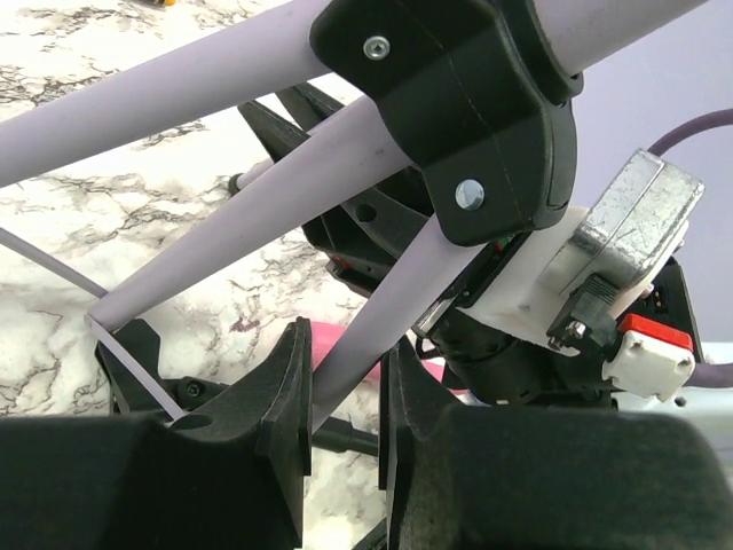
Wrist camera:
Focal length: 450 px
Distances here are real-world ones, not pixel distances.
**Question:** How far do you reckon the spot at x=13, y=227 is from the spot at x=257, y=508?
**Answer:** ~11.3 inches.

**Question:** Less than 1.6 inches from the camera: is that where the black hub at x=458, y=103 is? (yes/no)
**Answer:** No.

**Question:** For the spot at x=638, y=87 and the spot at x=708, y=407, how much farther from the camera is the first?
**Answer:** ~16.4 inches.

**Question:** Say whether the lilac tripod leg at x=378, y=332 is located less than 10 inches from the camera that shot this. (yes/no)
**Answer:** Yes.

**Question:** Depth ordering question: the spot at x=170, y=26 in front of the spot at x=257, y=508 relative to the camera? (yes/no)
**Answer:** No.

**Question:** Let me know the depth of the spot at x=0, y=164.
**Answer:** ~4.9 inches.

